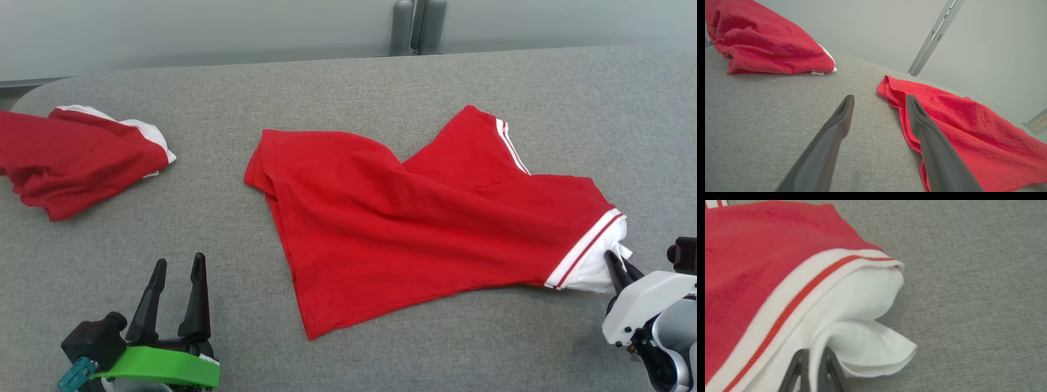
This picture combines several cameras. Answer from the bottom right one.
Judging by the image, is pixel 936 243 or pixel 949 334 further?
pixel 936 243

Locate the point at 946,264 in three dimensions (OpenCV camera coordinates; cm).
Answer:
(4.1, -1.8, 19.2)

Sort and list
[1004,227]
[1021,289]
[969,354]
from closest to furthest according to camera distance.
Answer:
[969,354], [1021,289], [1004,227]

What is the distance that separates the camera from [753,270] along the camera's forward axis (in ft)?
0.502

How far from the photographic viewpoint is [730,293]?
0.147 meters

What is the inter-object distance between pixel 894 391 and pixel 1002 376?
54 mm

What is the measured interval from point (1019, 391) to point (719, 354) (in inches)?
6.01

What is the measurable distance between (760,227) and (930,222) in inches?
4.43

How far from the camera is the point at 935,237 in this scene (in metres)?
0.204

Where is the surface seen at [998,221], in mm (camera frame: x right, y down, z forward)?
(76, -47, 215)

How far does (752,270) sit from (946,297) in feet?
0.364

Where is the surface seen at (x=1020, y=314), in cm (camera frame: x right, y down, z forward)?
(7.6, 1.1, 17.7)

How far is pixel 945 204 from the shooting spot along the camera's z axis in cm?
22.2

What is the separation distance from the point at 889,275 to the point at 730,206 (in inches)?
5.18

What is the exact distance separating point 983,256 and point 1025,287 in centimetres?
2.9

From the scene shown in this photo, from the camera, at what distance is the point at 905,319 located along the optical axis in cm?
16.9

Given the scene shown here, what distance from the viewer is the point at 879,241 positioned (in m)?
0.200

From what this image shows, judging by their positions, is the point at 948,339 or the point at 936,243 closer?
the point at 948,339

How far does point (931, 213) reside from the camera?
21.6cm

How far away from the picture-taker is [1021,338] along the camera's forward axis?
17.0 centimetres

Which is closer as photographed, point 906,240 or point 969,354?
point 969,354

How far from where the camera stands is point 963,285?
0.605ft

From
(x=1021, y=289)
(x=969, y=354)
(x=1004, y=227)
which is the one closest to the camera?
(x=969, y=354)
